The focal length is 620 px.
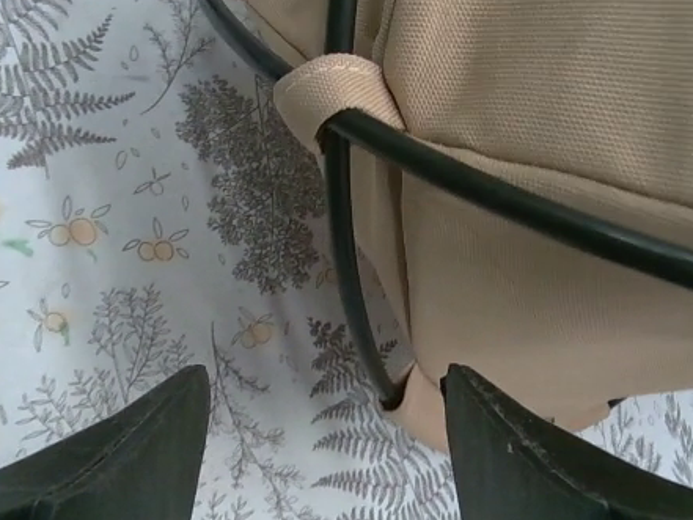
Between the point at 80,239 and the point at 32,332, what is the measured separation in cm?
4.6

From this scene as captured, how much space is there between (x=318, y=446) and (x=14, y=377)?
0.460 feet

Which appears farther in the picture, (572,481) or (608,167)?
(608,167)

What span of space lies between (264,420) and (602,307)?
7.76 inches

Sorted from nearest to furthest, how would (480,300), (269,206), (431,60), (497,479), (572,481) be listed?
(572,481)
(497,479)
(431,60)
(480,300)
(269,206)

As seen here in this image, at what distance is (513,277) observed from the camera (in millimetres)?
138

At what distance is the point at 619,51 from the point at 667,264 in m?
0.038

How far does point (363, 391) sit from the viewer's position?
32.0cm

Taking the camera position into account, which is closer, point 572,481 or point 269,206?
point 572,481

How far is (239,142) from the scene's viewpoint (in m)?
0.329

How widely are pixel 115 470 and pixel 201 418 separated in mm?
54

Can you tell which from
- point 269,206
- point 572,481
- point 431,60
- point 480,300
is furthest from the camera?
point 269,206

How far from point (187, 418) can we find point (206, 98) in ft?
0.781

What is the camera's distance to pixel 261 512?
276 mm

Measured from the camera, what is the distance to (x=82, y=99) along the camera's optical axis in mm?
294

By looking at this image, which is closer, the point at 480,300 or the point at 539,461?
the point at 539,461

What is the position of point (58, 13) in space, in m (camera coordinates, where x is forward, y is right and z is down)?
(0.301, -0.139, -0.119)

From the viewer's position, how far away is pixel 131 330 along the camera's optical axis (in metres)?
0.272

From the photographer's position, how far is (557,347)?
150 mm

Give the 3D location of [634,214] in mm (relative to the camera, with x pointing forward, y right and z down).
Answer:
(105, 48, -8)

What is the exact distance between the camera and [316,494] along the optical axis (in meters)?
0.291

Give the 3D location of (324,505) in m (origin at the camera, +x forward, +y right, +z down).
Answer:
(0.291, -0.011, 0.119)

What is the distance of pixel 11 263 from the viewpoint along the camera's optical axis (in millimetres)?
257
